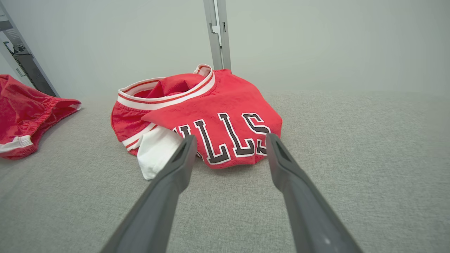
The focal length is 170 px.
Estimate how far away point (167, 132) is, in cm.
23.1
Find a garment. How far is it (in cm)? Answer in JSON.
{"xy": [205, 104], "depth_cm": 22.4}
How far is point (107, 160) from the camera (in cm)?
26.5
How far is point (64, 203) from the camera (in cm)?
21.3
